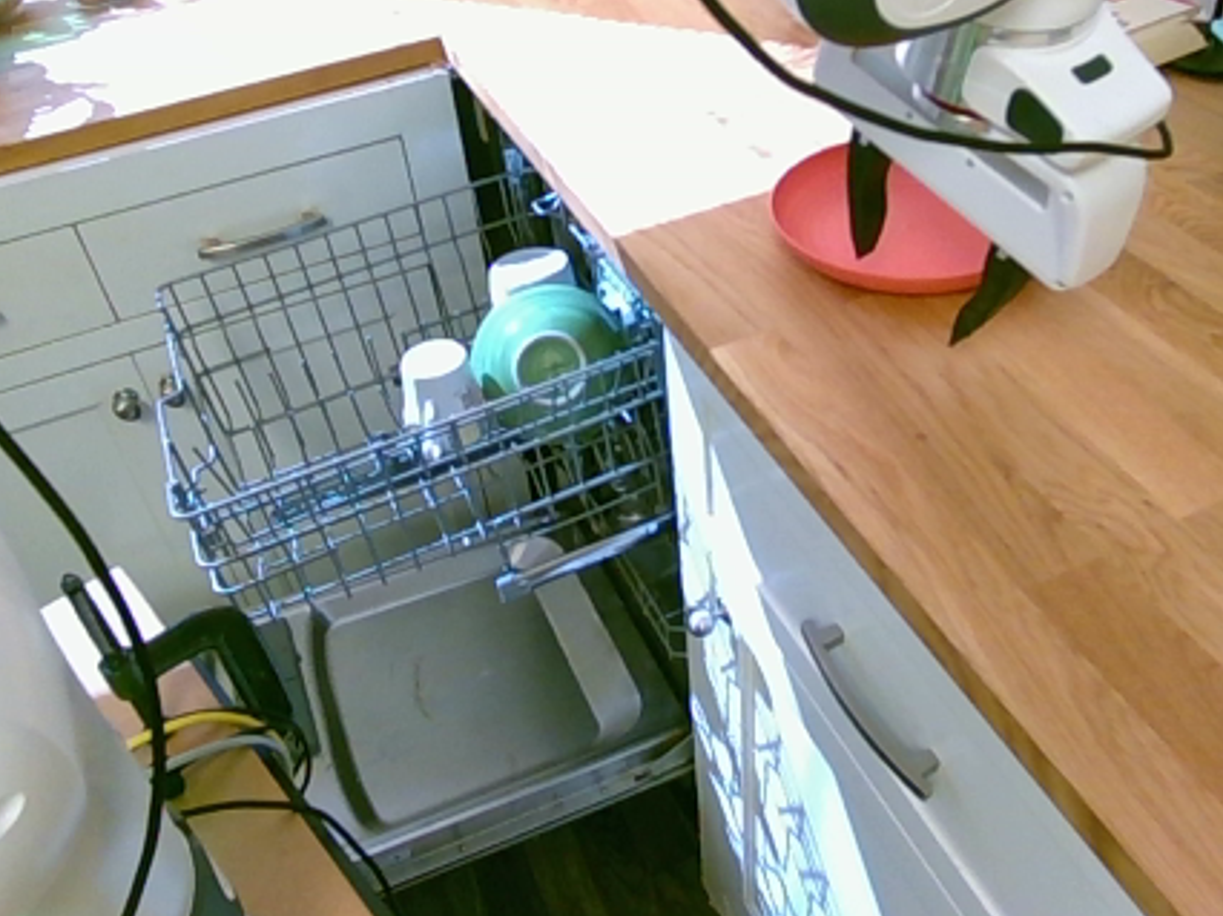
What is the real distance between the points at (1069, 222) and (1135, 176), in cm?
3.5
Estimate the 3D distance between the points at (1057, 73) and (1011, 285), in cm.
15.1
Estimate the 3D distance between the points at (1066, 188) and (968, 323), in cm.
14.0
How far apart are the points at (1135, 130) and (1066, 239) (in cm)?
6.0
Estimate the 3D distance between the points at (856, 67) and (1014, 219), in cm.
12.5
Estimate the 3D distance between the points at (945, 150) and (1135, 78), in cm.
10.3
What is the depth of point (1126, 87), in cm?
49.8
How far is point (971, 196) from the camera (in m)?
0.580
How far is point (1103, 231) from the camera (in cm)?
52.7
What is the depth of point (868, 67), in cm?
60.5
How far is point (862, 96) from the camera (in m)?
0.619
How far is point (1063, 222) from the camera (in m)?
0.532
